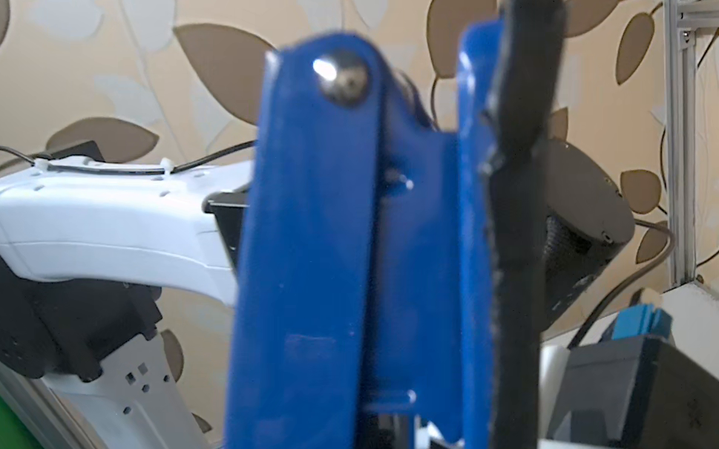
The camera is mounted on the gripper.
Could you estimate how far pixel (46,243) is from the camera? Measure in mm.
about 345 mm
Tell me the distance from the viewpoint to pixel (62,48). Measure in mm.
about 674 mm
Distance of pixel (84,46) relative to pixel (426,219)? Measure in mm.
about 693 mm
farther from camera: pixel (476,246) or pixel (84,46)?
pixel (84,46)
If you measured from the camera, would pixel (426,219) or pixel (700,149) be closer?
pixel (426,219)
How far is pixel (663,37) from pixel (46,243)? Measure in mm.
about 794 mm
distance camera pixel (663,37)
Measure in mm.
about 719 mm
